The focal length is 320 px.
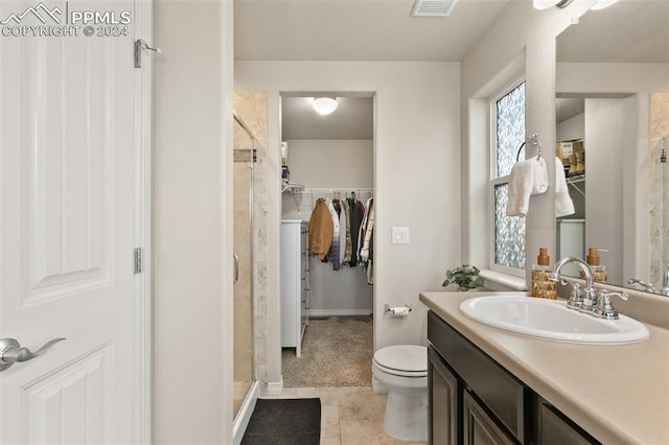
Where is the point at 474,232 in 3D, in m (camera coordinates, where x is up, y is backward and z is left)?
(-0.07, -2.23, -0.98)

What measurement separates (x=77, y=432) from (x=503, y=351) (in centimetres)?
119

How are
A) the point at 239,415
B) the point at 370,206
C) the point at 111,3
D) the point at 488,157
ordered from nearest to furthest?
the point at 111,3, the point at 239,415, the point at 488,157, the point at 370,206

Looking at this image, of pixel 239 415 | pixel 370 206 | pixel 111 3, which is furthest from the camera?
pixel 370 206

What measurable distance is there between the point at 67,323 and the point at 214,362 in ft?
1.70

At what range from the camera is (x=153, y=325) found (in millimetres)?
1209

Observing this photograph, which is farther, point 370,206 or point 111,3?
point 370,206

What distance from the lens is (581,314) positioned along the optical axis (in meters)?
1.05

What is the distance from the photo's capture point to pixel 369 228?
143 inches

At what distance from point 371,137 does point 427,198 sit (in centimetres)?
200

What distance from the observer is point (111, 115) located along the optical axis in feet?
3.31

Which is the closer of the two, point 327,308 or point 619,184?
point 619,184

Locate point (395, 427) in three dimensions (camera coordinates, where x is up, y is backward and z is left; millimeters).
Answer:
(-1180, -1822, -351)

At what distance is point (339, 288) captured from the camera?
4.24m

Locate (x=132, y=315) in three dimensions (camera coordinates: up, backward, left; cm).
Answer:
(-33, -111, 71)

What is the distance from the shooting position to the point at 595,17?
124 centimetres

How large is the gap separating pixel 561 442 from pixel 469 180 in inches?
72.3

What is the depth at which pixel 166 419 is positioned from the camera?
122 cm

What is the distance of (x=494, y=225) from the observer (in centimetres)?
218

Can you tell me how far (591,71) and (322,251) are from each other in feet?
9.82

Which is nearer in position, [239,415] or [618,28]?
[618,28]

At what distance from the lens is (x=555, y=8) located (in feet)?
4.66

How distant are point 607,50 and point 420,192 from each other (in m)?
1.31
